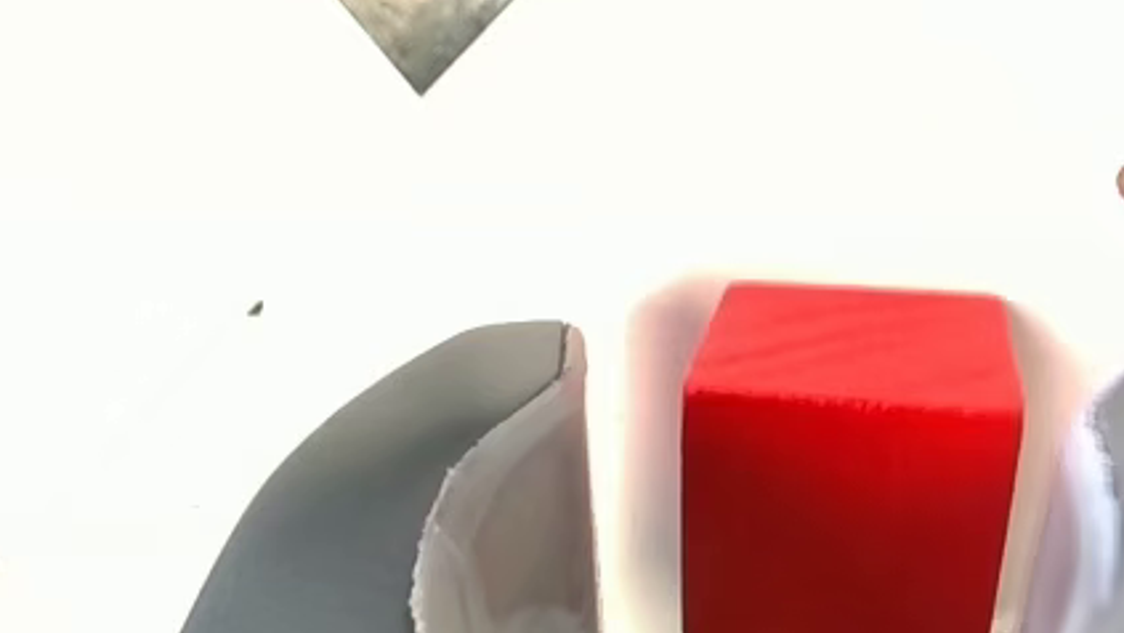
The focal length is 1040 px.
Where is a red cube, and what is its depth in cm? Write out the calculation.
Location: (851, 416)
Endpoints: (683, 449), (1012, 496)
Span in the image = sqrt((1012 - 683)^2 + (496 - 449)^2) = 332 px
Physical span ≈ 3.8 cm
Distance = focal length * physical span / span in the image = 1040 * 3.8 / 332 = 11.9 cm
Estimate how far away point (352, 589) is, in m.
0.08
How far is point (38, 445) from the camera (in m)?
0.22
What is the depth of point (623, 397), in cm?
17.4
